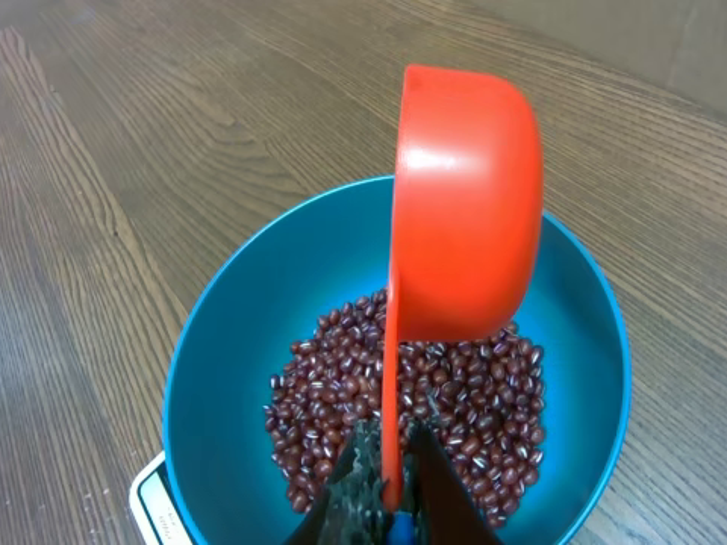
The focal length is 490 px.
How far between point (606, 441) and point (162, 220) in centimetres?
36.1

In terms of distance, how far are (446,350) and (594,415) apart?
0.072 metres

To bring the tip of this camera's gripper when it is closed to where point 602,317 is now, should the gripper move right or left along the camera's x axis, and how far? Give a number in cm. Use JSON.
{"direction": "right", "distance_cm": 7.6}

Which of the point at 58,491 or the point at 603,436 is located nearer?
the point at 603,436

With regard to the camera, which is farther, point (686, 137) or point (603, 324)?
point (686, 137)

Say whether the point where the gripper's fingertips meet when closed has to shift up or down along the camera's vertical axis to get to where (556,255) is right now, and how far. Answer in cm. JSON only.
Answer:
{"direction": "up", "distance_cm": 4.1}

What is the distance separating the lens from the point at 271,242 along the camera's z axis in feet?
0.745

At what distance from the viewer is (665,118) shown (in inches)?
13.06

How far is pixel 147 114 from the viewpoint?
1.641 ft

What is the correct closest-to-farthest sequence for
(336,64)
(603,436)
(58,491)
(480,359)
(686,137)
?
(603,436), (480,359), (58,491), (686,137), (336,64)

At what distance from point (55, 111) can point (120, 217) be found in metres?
0.220

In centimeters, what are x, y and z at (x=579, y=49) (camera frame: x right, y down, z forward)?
(18.0, -18.6, 39.2)

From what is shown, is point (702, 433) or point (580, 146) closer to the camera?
point (702, 433)

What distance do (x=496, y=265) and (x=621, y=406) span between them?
7.2cm

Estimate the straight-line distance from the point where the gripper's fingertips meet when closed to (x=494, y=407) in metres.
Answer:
0.119

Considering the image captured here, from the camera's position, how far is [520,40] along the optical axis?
0.422m

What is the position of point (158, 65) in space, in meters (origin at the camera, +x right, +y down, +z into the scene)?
(-0.221, -0.225, 0.552)

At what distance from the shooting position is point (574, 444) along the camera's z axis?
0.582 ft

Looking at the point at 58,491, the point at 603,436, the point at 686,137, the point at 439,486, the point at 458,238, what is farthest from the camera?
the point at 686,137

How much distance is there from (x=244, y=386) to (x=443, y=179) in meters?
0.154

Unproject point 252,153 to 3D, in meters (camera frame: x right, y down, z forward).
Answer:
(-0.093, -0.100, 0.425)

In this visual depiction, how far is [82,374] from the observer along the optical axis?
13.36 inches

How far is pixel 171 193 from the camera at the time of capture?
1.385ft

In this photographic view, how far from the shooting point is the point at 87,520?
0.924 feet

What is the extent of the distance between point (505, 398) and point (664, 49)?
0.955 feet

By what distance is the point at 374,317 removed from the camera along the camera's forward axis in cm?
24.7

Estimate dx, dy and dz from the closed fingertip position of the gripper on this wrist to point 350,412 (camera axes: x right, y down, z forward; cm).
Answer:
(-1.3, 2.5, 11.7)
